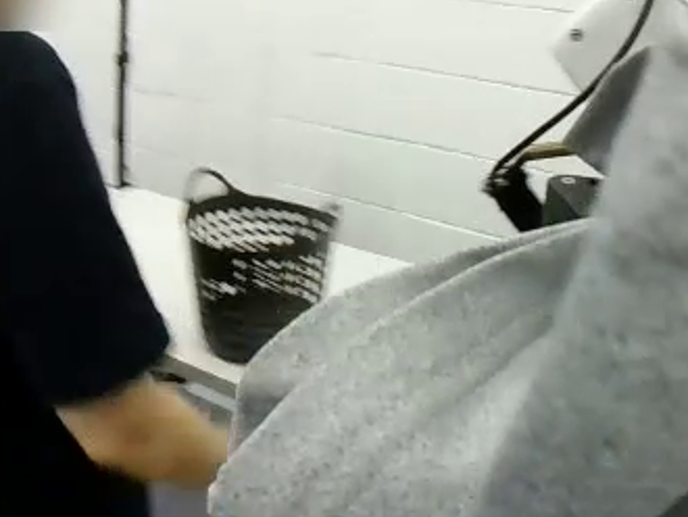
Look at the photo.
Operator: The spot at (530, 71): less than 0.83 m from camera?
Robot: No
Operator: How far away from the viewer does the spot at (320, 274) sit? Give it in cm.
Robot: Approx. 113.4 cm
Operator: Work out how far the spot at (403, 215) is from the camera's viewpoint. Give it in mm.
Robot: Approx. 1939 mm
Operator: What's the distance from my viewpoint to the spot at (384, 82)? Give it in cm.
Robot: Approx. 188.2 cm
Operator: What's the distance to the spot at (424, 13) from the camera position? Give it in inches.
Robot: Approx. 70.2 in
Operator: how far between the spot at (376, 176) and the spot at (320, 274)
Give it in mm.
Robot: Approx. 861 mm
